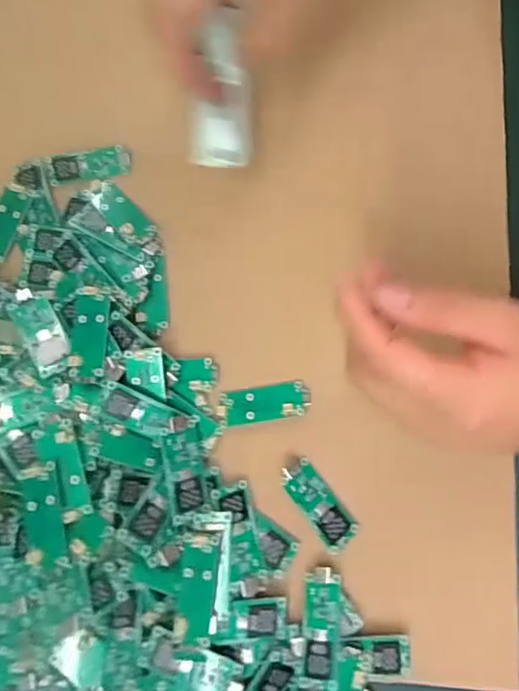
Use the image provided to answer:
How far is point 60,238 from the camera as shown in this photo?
1.033ft

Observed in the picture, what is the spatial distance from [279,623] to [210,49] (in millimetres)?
304

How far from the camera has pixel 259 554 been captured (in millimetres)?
307

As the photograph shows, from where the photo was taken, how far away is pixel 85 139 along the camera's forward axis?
335 millimetres

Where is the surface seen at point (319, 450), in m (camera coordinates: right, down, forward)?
(0.038, 0.051, 0.308)

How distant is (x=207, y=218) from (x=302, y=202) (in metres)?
0.059

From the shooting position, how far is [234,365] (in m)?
0.313

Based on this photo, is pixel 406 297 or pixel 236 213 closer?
pixel 406 297

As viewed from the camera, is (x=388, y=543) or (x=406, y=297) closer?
(x=406, y=297)

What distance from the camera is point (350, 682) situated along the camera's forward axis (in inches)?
11.69

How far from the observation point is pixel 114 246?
312 mm

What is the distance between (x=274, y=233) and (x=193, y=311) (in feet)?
0.219

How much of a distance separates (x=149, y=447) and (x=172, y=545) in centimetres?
4.9

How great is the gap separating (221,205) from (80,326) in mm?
102

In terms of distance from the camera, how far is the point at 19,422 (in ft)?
1.019

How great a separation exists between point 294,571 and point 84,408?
14.2 cm

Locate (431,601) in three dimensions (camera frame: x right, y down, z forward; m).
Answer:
(0.099, 0.130, 0.304)

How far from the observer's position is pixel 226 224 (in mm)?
312

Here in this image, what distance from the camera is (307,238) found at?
30.9cm

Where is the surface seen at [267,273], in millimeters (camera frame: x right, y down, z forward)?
(7, -51, 316)

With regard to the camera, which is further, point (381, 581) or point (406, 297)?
point (381, 581)
